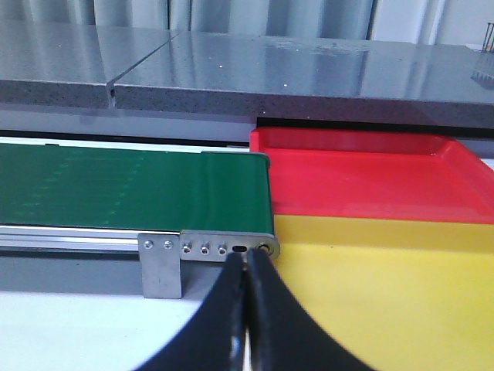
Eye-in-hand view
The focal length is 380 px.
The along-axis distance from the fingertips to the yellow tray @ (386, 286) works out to 20 centimeters.
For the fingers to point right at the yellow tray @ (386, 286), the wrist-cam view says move down.
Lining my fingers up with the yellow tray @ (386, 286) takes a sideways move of 13 centimeters to the right.
